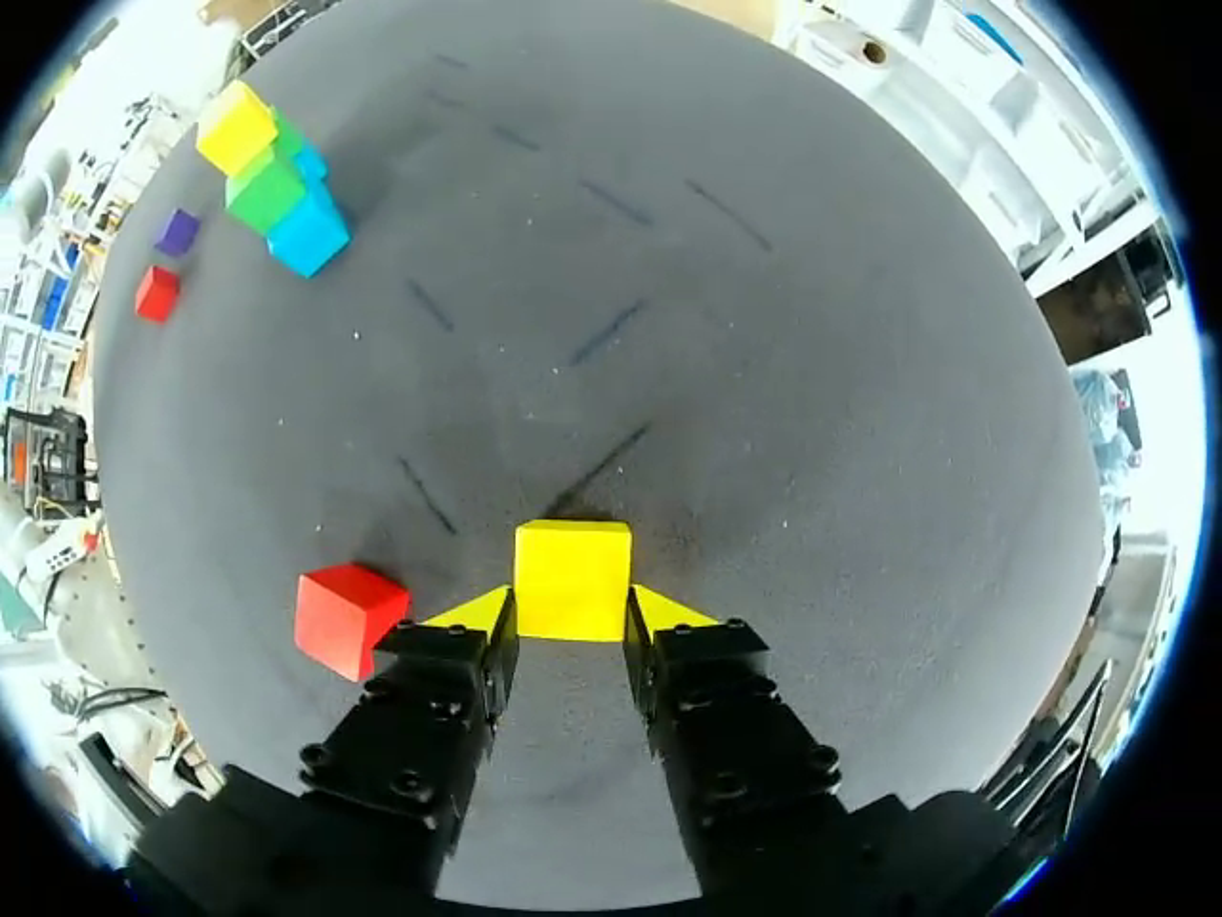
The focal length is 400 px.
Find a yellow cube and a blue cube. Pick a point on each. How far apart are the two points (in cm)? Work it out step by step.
Yellow cube: pixel (569, 564), depth: about 9.9 cm
Blue cube: pixel (312, 234), depth: about 13.5 cm
Offset across the image: about 17.4 cm
Depth offset = 13.5 - 9.9 = 3.6 cm
Distance = sqrt(offset across the image^2 + depth offset^2) = sqrt(17.4^2 + 3.6^2) = 17.8 cm
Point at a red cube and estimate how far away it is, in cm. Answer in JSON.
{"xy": [350, 606], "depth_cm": 10.4}
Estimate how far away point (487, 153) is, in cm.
15.2
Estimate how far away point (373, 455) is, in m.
0.140
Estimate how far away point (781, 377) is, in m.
0.132
